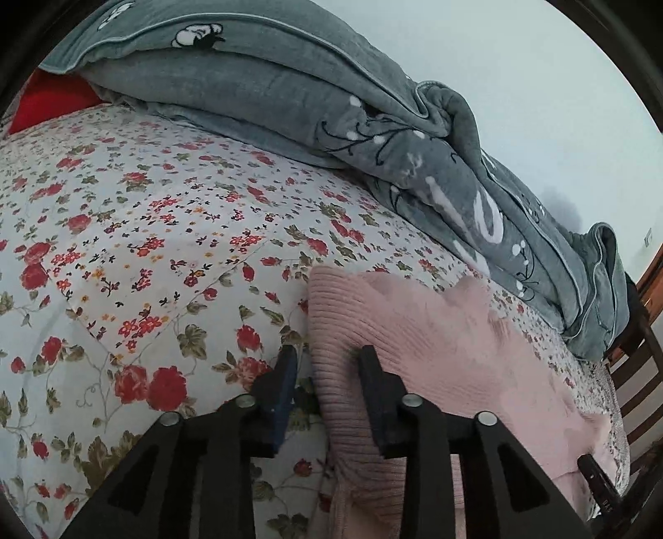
the spot at pixel (513, 359) or the spot at pixel (342, 318) nearer to camera
Answer in a sentence. Answer: Of the spot at pixel (342, 318) and the spot at pixel (513, 359), the one nearer the lens is the spot at pixel (342, 318).
Which one is farther, camera-wise: the spot at pixel (466, 328) or the spot at pixel (214, 128)? Answer in a sentence. Answer: In this photo, of the spot at pixel (466, 328) and the spot at pixel (214, 128), the more distant one is the spot at pixel (214, 128).
Estimate depth: the spot at pixel (307, 131). Answer in a sentence. Answer: The scene depth at the spot at pixel (307, 131) is 295 mm.
What is the true 3D distance from the spot at pixel (417, 233) to the spot at pixel (307, 131)? Answer in a sentence. Answer: Between the spot at pixel (417, 233) and the spot at pixel (307, 131), the distance is 211 mm.
Of the spot at pixel (196, 361) and the spot at pixel (417, 233), which sits deeper in the scene? Answer in a sentence. Answer: In terms of distance to the camera, between the spot at pixel (196, 361) and the spot at pixel (417, 233) the larger belongs to the spot at pixel (417, 233).
